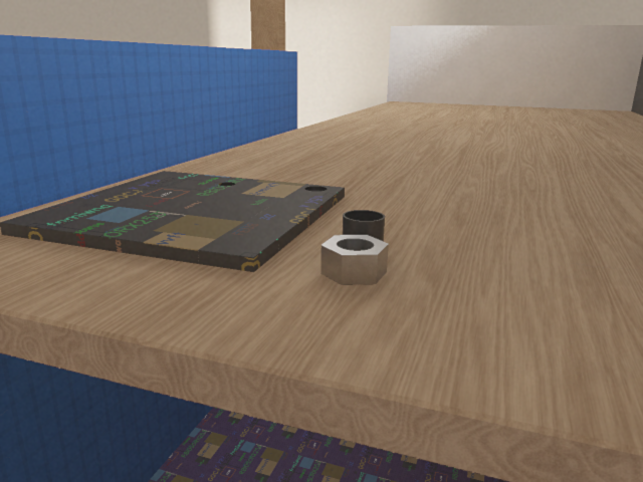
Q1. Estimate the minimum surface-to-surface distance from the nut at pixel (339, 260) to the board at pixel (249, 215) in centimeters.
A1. 4.2

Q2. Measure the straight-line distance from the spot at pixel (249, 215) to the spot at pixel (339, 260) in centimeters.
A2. 13.5

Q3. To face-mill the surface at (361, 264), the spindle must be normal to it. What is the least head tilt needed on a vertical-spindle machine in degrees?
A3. 90

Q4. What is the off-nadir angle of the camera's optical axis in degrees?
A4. 71

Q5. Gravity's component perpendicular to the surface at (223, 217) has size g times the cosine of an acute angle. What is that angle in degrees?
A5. 0

